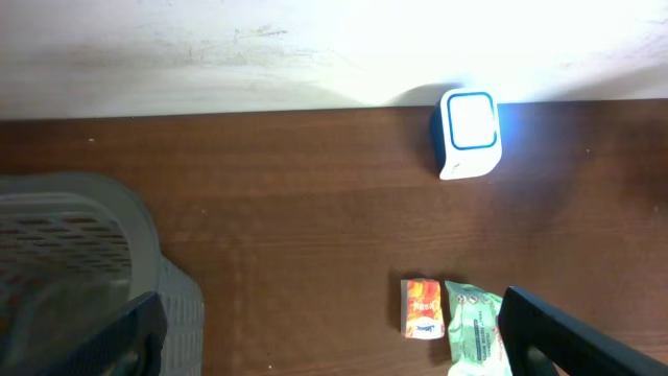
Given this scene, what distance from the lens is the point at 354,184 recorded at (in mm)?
551

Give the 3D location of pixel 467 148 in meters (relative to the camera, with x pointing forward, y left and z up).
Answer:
(0.510, -0.199, 0.060)

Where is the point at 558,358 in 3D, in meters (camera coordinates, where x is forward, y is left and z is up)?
(0.072, -0.048, -0.036)

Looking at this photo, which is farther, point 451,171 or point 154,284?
point 451,171

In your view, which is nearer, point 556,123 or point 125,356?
point 125,356

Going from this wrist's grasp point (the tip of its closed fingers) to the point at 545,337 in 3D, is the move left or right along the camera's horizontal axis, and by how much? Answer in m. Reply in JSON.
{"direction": "right", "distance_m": 0.049}

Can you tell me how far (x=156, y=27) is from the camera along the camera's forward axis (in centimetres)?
40.8

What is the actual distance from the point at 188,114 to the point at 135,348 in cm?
56.2

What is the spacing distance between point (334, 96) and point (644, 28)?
0.451 m

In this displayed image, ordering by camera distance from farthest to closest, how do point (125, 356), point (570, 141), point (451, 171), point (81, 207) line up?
1. point (570, 141)
2. point (451, 171)
3. point (81, 207)
4. point (125, 356)

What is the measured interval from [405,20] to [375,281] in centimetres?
35.8

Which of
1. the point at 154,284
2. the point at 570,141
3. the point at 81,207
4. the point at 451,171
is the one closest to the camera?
the point at 154,284

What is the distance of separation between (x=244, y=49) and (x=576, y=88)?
0.570 m

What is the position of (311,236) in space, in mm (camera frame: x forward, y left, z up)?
(517, 36, -73)

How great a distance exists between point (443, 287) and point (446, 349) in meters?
0.084

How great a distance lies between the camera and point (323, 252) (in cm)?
51.0

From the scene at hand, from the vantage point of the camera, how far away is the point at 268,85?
0.528 meters

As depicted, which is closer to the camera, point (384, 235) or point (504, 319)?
point (504, 319)

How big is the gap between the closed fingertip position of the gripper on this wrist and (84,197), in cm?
22.0

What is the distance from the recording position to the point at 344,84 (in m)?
0.539

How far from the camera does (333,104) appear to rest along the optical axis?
0.590m

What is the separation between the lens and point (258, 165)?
0.554 metres

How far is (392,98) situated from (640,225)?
460 mm

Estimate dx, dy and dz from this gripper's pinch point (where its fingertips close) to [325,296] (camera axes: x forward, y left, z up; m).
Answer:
(0.393, 0.014, -0.121)

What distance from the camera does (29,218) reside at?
263mm

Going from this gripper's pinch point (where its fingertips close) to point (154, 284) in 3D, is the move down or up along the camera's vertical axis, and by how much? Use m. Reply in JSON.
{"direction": "down", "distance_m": 0.026}

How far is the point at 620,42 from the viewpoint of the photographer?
0.493m
